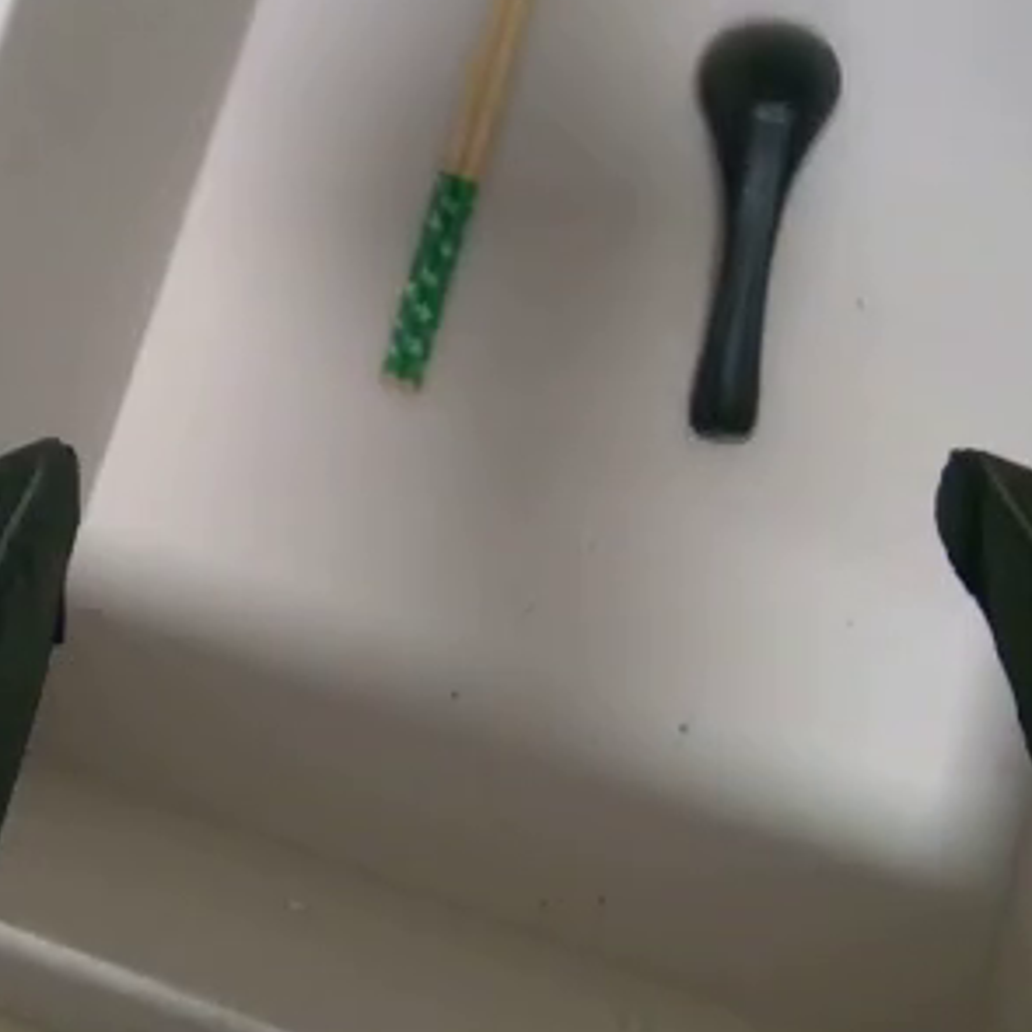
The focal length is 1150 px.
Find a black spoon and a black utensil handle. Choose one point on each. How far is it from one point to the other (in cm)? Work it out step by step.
Black spoon: pixel (767, 75), depth ≈ 37.9 cm
Black utensil handle: pixel (722, 411), depth ≈ 38.2 cm
Difference in the image plane ≈ 11.2 cm
Depth difference = 38.2 − 37.9 = 0.3 cm
Total distance = √(difference in the image plane² + depth difference²) = √(11.2² + 0.3²) = 11.2 cm
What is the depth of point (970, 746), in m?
0.376
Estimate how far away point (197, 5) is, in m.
0.357
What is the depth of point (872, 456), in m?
0.388
